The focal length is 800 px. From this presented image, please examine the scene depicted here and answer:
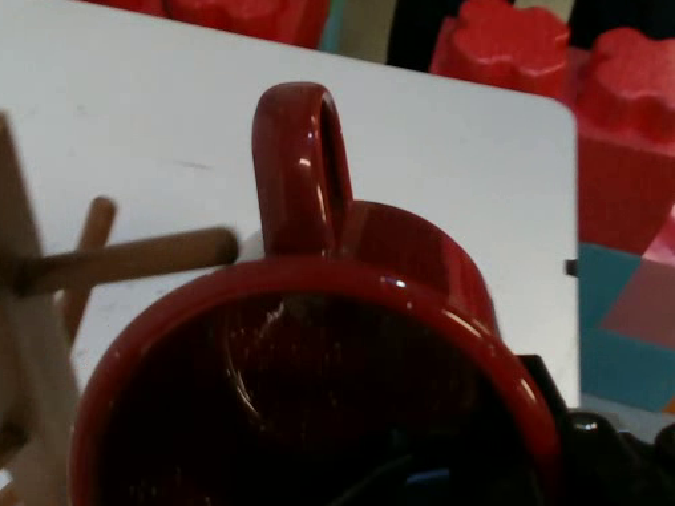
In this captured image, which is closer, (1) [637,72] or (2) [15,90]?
(2) [15,90]

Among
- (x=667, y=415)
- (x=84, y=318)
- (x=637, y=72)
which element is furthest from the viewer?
(x=667, y=415)

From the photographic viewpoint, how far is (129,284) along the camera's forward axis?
545mm

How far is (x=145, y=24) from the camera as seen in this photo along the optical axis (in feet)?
2.39

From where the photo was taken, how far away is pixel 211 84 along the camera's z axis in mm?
687

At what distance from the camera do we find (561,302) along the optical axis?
573mm

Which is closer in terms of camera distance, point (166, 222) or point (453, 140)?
point (166, 222)

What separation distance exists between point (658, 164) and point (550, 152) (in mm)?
224

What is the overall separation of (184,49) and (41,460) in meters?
0.52

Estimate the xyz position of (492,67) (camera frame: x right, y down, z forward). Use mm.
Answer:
(160, -193, 832)

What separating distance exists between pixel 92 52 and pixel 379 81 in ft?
0.81

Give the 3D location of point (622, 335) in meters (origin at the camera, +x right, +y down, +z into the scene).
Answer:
(0.381, 0.110, 1.065)

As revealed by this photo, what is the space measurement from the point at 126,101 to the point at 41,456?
18.08 inches

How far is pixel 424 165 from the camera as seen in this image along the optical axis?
65.0 centimetres

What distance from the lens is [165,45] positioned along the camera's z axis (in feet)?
2.34

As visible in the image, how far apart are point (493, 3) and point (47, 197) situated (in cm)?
53.9

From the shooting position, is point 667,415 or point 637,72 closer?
point 637,72

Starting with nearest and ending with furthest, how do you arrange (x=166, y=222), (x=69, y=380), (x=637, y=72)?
1. (x=69, y=380)
2. (x=166, y=222)
3. (x=637, y=72)

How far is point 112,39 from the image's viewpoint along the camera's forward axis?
711 mm

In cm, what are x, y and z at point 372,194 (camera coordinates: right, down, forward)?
(2.7, -4.6, 62.4)

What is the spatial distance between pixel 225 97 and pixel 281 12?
0.30m

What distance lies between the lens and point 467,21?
86.5 cm

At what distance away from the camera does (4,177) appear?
18.3cm
